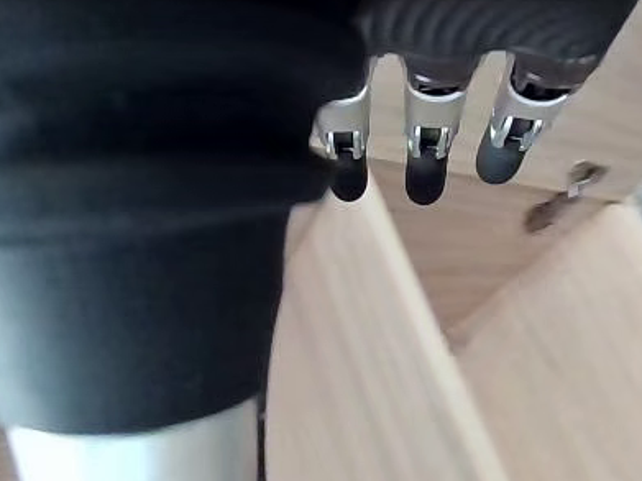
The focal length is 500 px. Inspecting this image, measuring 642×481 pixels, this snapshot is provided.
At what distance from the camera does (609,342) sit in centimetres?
45.9

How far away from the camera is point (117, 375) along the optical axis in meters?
0.060

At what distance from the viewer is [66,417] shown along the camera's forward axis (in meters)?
0.061

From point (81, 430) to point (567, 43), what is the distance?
0.309 feet

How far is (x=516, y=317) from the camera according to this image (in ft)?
1.812

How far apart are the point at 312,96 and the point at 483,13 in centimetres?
3.1

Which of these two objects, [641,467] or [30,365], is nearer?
[30,365]

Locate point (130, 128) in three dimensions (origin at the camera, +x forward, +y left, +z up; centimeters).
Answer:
(5.5, 2.0, 1.1)

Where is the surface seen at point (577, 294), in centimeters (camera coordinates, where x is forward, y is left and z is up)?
(49.2, -26.3, -5.5)

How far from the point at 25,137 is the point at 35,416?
1.34 inches

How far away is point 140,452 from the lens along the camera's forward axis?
0.062 metres

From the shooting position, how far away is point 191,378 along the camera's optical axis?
63 millimetres

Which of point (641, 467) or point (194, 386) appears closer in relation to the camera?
point (194, 386)

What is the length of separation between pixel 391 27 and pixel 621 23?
42 mm

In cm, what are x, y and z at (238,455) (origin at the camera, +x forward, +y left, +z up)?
(6.9, 1.2, -3.1)

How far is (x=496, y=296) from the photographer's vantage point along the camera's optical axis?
0.577 m

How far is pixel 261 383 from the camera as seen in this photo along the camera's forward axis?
7.1cm

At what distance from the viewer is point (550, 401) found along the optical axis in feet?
1.647

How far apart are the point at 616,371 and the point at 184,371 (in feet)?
1.658

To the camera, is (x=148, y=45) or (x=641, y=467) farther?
(x=641, y=467)
